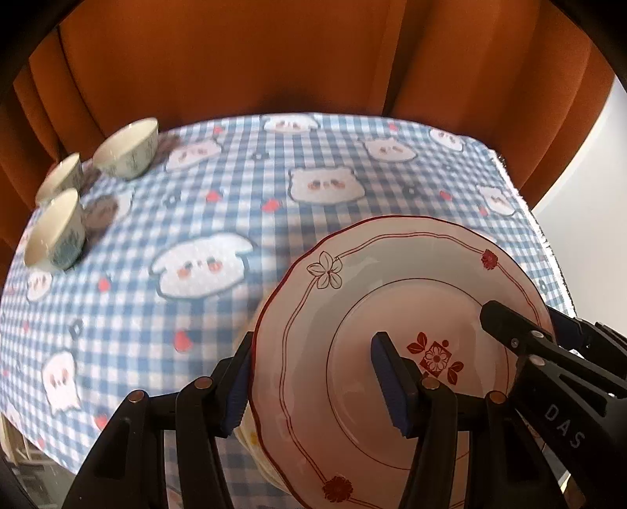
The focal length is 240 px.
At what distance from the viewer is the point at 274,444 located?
0.079m

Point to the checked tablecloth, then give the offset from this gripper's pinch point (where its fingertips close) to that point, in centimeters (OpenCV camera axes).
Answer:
(235, 176), offset (-11.2, -17.1, 17.6)

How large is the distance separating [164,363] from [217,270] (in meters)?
0.111

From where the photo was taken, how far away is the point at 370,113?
408mm

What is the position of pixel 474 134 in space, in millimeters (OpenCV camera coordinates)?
(414, -364, 447)

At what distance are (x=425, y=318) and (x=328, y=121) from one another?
0.412 meters

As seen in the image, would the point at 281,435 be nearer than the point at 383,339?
Yes

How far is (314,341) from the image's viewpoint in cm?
11.9

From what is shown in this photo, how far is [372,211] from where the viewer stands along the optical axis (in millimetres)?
295

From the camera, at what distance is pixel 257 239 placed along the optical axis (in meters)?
0.258

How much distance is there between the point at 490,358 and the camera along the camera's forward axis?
0.113 metres

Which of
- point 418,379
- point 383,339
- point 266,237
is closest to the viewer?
point 418,379

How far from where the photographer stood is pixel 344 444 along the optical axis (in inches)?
3.62

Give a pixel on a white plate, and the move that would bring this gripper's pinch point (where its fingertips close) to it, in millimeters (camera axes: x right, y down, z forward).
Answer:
(392,282), offset (46, -30, 9)

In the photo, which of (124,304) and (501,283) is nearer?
(501,283)

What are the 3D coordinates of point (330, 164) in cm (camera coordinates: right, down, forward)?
(2.3, -16.5, 33.5)

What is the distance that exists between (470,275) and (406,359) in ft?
0.266

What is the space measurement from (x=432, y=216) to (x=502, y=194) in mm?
251

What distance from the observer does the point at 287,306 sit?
11.7 centimetres
